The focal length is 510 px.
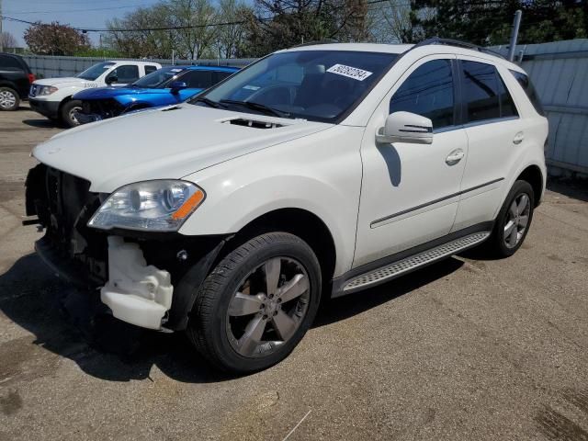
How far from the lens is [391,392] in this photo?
2.66m

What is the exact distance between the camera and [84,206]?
8.11 ft

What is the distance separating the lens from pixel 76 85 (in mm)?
12344

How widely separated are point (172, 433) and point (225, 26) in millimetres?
46331

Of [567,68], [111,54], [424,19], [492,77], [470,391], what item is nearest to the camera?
[470,391]

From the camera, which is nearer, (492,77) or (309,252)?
(309,252)

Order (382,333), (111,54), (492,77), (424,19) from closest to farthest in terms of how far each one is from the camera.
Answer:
(382,333) → (492,77) → (424,19) → (111,54)

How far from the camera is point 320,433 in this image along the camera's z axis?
2334 millimetres

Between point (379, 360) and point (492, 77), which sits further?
point (492, 77)

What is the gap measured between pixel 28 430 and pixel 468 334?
2538 millimetres

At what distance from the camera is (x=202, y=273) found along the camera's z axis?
7.61 ft

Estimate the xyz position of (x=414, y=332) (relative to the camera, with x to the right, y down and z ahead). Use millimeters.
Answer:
(780, 720, 3287)

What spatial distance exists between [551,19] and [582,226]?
16.4 m

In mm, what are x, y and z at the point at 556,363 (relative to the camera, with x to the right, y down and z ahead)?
(1570, 855, 3049)

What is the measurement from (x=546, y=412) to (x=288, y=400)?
1309 millimetres

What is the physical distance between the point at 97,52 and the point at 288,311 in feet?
146

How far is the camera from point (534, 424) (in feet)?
8.17

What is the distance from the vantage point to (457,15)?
22219 millimetres

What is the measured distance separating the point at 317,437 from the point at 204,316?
2.47 feet

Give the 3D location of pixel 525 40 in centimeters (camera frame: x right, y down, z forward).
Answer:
(891, -690, 1956)

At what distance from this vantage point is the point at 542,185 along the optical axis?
15.5 feet

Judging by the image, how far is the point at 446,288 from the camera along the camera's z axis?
4008 millimetres
